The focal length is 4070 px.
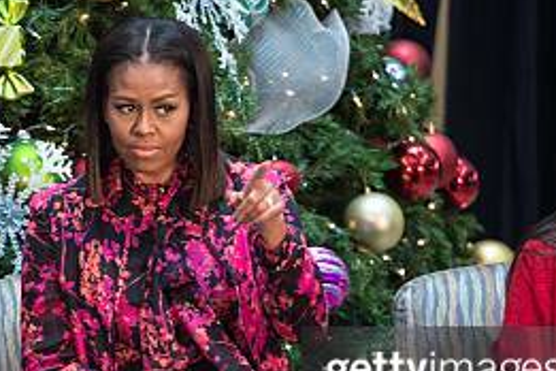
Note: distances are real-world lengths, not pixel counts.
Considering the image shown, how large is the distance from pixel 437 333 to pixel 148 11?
1.83 m

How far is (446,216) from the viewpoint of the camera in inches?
483

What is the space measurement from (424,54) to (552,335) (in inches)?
133

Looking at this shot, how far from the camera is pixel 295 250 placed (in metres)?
8.92

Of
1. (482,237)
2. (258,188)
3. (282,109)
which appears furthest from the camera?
(482,237)

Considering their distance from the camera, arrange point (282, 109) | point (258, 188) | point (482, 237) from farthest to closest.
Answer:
point (482, 237) > point (282, 109) > point (258, 188)

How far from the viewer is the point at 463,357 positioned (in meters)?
9.56

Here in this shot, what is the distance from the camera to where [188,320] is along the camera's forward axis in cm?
895

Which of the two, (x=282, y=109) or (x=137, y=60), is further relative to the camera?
(x=282, y=109)

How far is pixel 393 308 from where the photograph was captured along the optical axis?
10577 mm

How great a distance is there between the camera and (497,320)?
975cm

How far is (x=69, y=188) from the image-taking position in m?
9.21

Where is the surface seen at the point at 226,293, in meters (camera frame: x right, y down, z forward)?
(-0.11, 0.24, 8.98)

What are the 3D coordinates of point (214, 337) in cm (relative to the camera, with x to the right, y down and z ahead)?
(-14, 34, 898)

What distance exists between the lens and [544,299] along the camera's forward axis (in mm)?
9154

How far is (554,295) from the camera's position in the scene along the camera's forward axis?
9163 millimetres

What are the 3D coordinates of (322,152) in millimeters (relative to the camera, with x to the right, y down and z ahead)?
(127, -93, 11540)

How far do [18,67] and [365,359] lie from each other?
2117 mm

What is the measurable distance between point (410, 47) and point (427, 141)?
20.5 inches

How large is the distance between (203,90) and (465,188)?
3.17m

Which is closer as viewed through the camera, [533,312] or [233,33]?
[533,312]

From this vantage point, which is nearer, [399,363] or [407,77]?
[399,363]

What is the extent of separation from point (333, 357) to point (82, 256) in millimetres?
601
